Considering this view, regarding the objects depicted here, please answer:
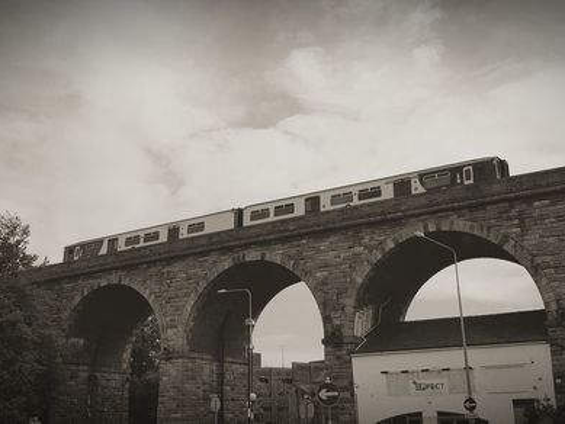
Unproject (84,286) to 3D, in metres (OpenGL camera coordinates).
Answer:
(-11.10, -4.21, -33.55)

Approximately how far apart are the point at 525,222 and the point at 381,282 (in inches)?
267

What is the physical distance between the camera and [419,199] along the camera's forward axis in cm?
2431

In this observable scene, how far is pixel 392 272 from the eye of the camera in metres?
26.4

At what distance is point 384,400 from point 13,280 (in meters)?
18.5

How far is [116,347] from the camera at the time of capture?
3817 centimetres

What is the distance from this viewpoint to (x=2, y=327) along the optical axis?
27429 millimetres

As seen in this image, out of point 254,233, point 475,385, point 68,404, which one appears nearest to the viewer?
point 475,385

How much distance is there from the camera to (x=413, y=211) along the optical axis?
79.1 feet

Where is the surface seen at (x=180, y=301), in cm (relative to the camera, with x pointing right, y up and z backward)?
(-504, -444, -2955)

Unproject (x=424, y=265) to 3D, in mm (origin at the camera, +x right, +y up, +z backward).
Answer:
(6632, -2473, -27507)

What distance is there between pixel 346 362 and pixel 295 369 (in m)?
28.5

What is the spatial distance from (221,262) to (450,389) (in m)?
12.2

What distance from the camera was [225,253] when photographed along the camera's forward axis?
95.0 ft

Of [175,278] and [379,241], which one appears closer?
[379,241]

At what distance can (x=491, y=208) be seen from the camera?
74.7ft

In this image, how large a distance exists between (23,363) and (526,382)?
837 inches

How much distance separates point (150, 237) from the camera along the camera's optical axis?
3628 cm

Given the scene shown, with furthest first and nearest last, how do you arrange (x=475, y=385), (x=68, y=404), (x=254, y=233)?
1. (x=68, y=404)
2. (x=254, y=233)
3. (x=475, y=385)

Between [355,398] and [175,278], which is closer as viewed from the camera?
[355,398]

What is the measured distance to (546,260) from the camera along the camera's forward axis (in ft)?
69.6

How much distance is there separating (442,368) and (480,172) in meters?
8.63

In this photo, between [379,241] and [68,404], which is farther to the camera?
[68,404]
